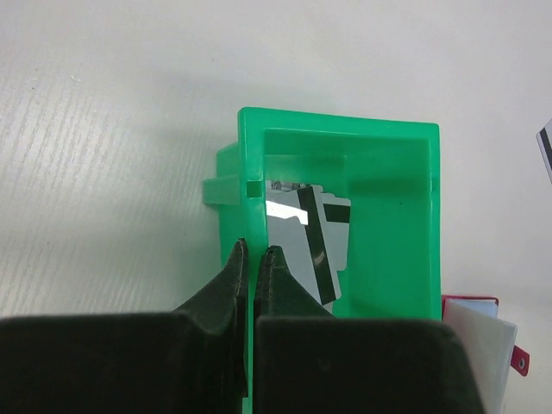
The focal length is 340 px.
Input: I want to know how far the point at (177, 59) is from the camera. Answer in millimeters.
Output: The estimated depth of the point at (177, 59) from the camera is 206 mm.
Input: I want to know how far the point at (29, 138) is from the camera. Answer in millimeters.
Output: The estimated depth of the point at (29, 138) from the camera is 174 mm.
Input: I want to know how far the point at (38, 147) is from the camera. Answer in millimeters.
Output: The estimated depth of the point at (38, 147) from the camera is 176 mm.
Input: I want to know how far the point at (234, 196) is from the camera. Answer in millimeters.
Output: The estimated depth of the point at (234, 196) from the camera is 163 mm.
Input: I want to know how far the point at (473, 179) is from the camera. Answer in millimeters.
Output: The estimated depth of the point at (473, 179) from the camera is 330 mm.
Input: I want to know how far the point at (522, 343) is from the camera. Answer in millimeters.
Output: The estimated depth of the point at (522, 343) from the camera is 373 mm.
